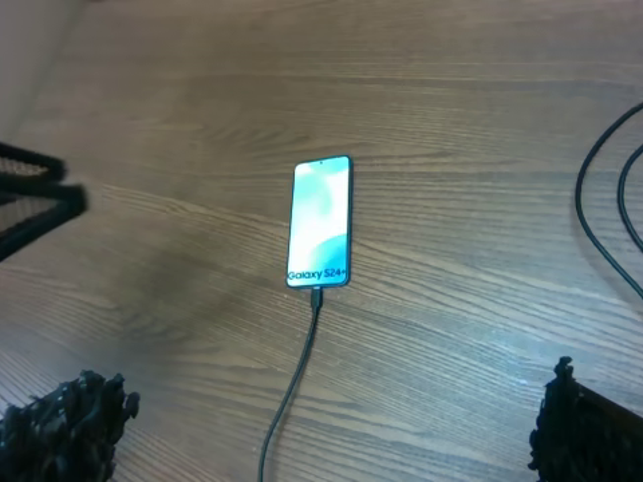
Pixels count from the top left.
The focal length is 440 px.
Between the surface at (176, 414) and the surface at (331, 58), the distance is 497 mm.
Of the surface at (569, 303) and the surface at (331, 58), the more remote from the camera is the surface at (331, 58).
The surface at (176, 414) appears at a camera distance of 508 mm.
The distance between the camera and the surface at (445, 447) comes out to 383 mm.
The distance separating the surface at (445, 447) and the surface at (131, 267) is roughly 465 mm.
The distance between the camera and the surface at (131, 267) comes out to 615 mm.
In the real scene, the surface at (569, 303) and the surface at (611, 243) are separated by 67 mm, point to point.
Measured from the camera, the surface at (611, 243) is 383 mm away.
